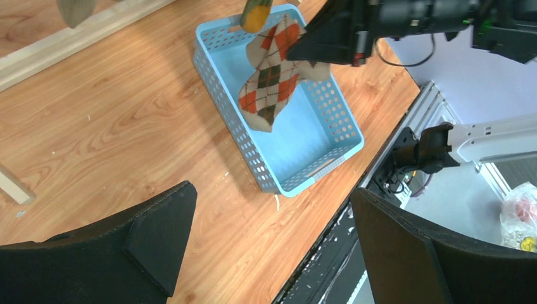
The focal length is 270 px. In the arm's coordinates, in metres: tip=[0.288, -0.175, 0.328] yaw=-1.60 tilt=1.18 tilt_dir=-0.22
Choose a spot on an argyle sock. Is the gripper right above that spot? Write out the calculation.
Argyle sock: at (265, 94)
Going straight down, the gripper lands at: (186, 212)
Error right in the image: about 0.087 m
Error up in the image: about 0.180 m
Image right, in the arm's axes = (cos(yaw), sin(yaw)) = (cos(-1.60), sin(-1.60)) = (-0.029, -1.000)
Image up, in the arm's axes = (-sin(yaw), cos(yaw)) = (1.000, -0.029)
Move = error right * image right + error up * image up = 0.087 * (-0.029, -1.000) + 0.180 * (1.000, -0.029) = (0.177, -0.092) m
Target = tip + move = (0.288, -0.175) + (0.177, -0.092) = (0.465, -0.267) m
Length of the move = sqrt(0.177^2 + (-0.092)^2) = 0.199 m
Lined up (within 0.02 m)? 0.199 >= 0.02, so no
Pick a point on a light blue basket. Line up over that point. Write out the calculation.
Light blue basket: at (291, 155)
Going straight down, the gripper lands at: (186, 212)
Error right in the image: about 0.184 m
Error up in the image: about 0.116 m
Image right, in the arm's axes = (cos(yaw), sin(yaw)) = (cos(-1.60), sin(-1.60)) = (-0.029, -1.000)
Image up, in the arm's axes = (-sin(yaw), cos(yaw)) = (1.000, -0.029)
Move = error right * image right + error up * image up = 0.184 * (-0.029, -1.000) + 0.116 * (1.000, -0.029) = (0.111, -0.187) m
Target = tip + move = (0.288, -0.175) + (0.111, -0.187) = (0.399, -0.362) m
Length of the move = sqrt(0.111^2 + (-0.187)^2) = 0.217 m
Lined up to begin with (within 0.02 m)? 0.217 >= 0.02, so no
